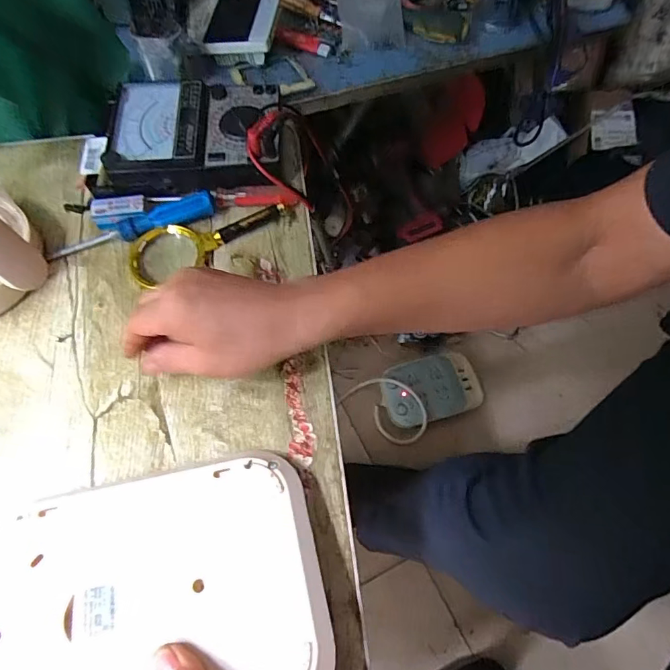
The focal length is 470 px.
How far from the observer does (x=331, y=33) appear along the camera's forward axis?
1.974 ft

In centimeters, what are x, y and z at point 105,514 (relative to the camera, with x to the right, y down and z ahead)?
(-15.5, 12.2, 31.9)

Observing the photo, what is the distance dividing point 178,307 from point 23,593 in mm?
201

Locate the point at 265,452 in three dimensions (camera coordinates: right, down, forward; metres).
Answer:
(-0.053, 0.089, 0.356)

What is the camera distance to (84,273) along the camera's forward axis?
434 mm

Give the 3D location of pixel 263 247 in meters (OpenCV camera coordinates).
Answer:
(-0.068, -0.083, 0.447)

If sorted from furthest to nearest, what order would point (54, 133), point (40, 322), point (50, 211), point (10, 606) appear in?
1. point (54, 133)
2. point (50, 211)
3. point (40, 322)
4. point (10, 606)

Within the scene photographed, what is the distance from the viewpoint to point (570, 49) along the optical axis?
647 mm

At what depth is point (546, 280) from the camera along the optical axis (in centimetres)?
34.4

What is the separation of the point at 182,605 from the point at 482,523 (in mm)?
206

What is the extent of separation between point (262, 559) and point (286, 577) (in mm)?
20

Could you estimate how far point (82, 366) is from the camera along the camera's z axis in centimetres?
39.8

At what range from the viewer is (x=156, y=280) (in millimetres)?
433

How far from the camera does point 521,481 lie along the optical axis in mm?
360

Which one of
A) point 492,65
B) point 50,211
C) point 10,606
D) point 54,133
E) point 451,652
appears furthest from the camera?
point 451,652

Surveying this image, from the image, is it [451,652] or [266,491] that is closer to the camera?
[266,491]

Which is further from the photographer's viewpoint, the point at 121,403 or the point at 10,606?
the point at 121,403

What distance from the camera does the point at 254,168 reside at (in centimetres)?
44.5

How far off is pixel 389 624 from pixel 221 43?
0.83 meters

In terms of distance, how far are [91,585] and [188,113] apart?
0.41 meters

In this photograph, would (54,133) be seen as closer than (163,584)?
No

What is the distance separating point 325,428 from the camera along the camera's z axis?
0.38m

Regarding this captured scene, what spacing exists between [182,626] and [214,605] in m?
0.02
